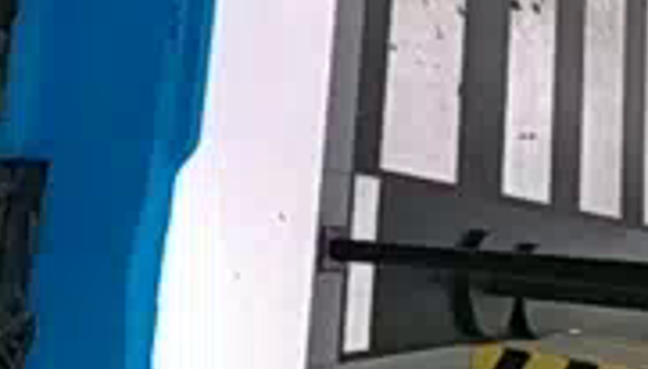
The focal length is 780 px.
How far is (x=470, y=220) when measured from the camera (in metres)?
2.339

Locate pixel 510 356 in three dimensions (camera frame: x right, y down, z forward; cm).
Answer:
(54.4, 49.9, 235.1)

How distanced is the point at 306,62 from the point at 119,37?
0.596 ft

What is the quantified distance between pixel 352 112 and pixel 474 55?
0.683 meters

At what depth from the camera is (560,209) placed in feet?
9.651

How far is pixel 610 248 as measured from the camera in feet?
11.175

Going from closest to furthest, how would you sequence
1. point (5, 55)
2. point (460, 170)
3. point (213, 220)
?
point (5, 55), point (213, 220), point (460, 170)

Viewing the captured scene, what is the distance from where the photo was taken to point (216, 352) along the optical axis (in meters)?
0.402

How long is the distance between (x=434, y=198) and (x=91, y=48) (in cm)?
190.9

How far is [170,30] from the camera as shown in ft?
0.921

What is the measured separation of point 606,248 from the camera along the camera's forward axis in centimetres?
337.7

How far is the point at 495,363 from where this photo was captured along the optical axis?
92.82 inches

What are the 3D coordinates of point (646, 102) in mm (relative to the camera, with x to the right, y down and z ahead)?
(1588, -413, 3841)

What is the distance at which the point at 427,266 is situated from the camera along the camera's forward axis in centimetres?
163.4

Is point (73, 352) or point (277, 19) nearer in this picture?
point (73, 352)

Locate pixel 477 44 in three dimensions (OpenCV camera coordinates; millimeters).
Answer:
(469, -431, 2362)

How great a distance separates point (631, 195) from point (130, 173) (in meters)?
3.698

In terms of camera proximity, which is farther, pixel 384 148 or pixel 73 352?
pixel 384 148

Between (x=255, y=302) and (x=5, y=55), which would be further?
(x=255, y=302)

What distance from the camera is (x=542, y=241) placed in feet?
9.233

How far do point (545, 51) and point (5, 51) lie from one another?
2.740 metres

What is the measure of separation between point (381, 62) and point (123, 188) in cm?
168.9

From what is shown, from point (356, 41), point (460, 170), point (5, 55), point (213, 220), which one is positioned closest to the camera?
point (5, 55)
